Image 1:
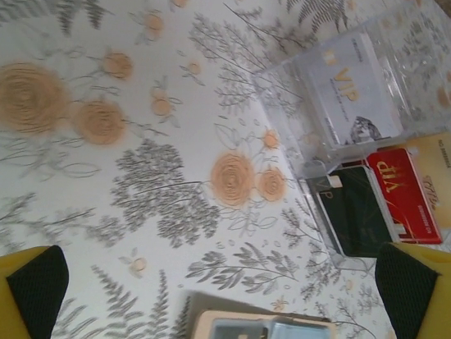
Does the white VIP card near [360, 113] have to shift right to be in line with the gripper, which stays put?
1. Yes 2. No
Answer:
2
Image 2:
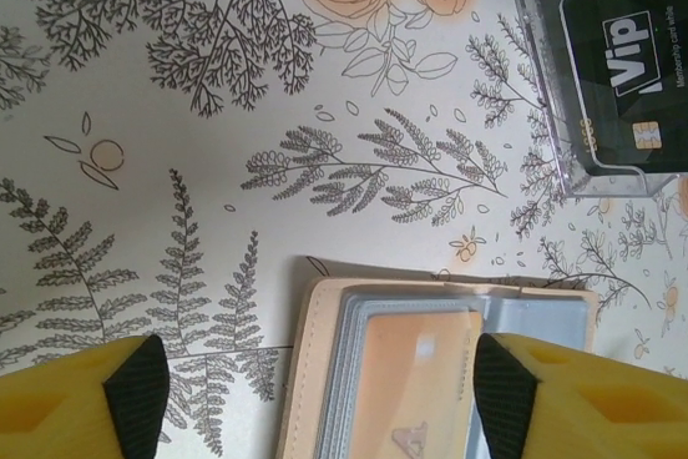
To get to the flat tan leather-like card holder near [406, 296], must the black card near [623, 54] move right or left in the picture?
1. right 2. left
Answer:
2
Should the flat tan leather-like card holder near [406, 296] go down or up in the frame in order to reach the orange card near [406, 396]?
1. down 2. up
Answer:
1
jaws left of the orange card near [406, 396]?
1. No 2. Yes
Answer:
2
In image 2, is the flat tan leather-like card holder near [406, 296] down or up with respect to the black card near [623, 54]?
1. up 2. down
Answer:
2
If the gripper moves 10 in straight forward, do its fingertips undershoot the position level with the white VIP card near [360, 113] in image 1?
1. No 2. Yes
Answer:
1
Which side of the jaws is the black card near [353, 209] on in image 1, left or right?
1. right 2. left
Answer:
1
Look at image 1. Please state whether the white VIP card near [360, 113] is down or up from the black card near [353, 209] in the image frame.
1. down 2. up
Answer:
2
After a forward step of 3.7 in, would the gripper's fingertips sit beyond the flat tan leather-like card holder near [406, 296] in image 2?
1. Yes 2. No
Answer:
1
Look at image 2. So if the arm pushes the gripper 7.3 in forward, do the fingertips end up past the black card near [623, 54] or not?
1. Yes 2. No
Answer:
1
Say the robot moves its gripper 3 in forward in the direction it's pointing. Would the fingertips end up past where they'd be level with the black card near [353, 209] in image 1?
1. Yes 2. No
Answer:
2
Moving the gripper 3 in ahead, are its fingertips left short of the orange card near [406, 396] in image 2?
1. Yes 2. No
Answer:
2
